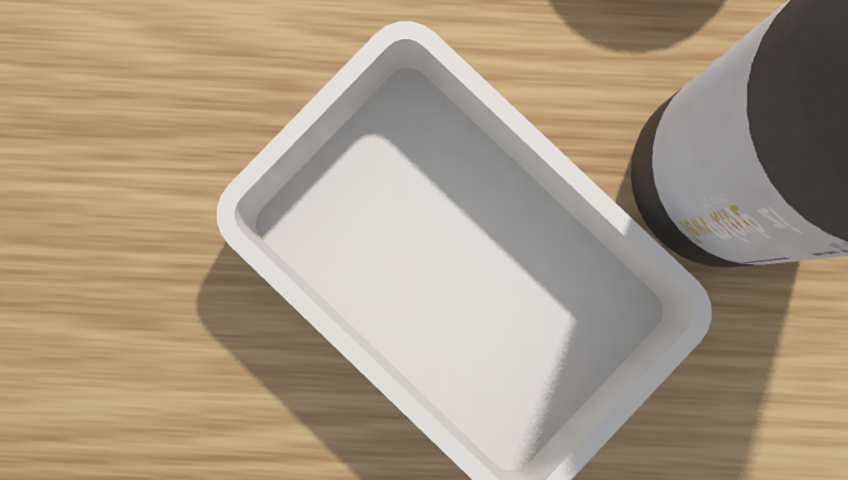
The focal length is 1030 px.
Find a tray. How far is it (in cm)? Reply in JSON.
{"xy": [463, 262], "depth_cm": 41.2}
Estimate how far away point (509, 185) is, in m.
0.41
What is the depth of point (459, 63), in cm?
37.0
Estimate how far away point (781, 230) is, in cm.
28.9
